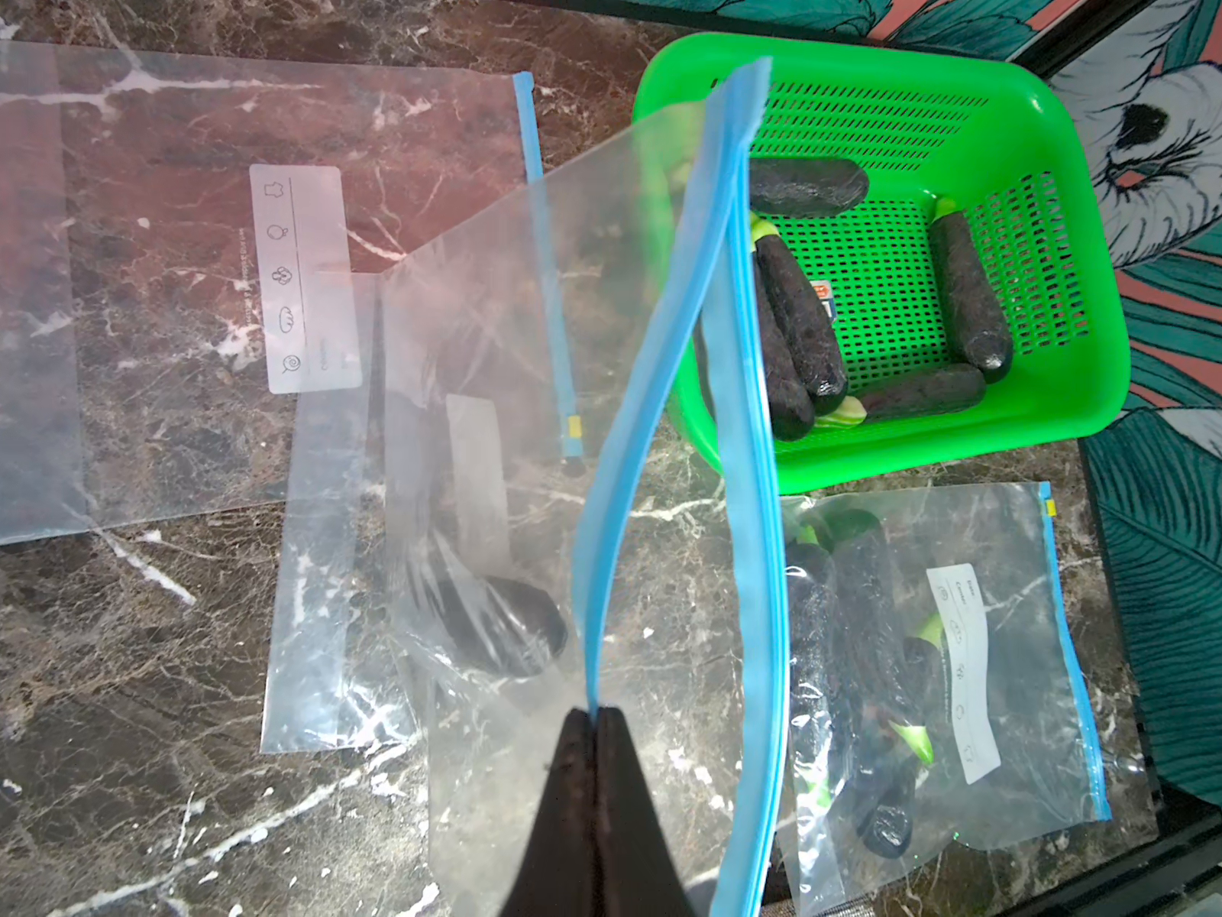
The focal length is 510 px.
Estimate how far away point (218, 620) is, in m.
0.29
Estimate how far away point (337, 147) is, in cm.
34.4
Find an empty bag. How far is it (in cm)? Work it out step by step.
Pixel: (192, 278)
Endpoints: (238, 59), (259, 503)
Size in the image = √((259 - 238)² + (503 - 59)²) = 444 px
Physical size ≈ 27.0 cm
Distance from the camera = focal length × physical size / size in the image = 510 × 27.0 / 444 = 31.0 cm
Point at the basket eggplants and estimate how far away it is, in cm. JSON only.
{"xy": [803, 316], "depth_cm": 38.5}
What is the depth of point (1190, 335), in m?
0.48
